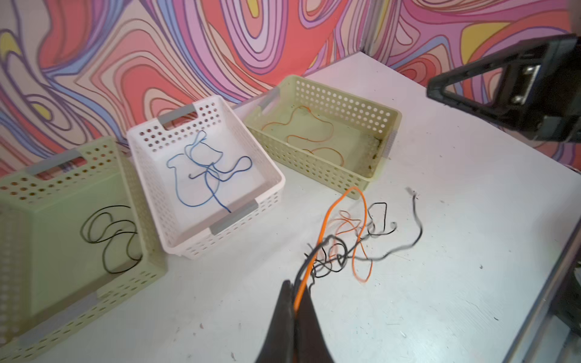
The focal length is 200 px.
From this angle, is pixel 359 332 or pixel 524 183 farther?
pixel 524 183

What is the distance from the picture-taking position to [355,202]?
42.6 cm

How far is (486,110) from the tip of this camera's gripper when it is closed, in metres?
0.23

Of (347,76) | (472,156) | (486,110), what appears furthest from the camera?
(347,76)

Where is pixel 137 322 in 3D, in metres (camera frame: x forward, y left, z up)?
(0.313, 0.240, -0.208)

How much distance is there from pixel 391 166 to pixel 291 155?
9.45 inches

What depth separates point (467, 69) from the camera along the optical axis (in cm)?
18.3

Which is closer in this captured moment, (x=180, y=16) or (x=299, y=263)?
(x=299, y=263)

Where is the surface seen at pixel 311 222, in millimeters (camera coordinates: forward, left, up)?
(402, -37, -82)

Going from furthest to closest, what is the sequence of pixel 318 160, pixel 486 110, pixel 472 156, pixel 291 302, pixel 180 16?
1. pixel 472 156
2. pixel 180 16
3. pixel 318 160
4. pixel 486 110
5. pixel 291 302

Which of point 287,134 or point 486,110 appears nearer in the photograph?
point 486,110

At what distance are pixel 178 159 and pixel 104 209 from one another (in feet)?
0.54

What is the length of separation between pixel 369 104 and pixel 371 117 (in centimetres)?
3.3

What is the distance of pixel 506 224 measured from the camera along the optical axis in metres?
0.40

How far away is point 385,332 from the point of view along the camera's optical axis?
12.13 inches

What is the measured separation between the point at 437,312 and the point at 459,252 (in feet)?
0.38

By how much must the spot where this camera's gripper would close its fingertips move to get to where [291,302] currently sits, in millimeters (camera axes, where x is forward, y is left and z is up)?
(-17, 0, 7)

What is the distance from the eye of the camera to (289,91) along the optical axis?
55.0 centimetres

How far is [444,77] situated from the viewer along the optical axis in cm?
19.5

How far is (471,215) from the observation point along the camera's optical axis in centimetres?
41.1

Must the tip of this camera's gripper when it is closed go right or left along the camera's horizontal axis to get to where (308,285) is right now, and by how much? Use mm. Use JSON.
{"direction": "right", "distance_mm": 28}

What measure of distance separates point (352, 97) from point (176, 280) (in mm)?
505

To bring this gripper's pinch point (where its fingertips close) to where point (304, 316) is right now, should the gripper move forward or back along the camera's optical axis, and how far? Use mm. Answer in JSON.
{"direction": "back", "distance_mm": 23}

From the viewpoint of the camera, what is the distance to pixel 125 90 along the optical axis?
44.5 centimetres

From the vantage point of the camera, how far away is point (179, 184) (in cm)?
44.1

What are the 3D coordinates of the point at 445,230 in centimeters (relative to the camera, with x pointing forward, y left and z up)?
(39.4, -29.8, -9.5)

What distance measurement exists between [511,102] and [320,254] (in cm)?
30.5
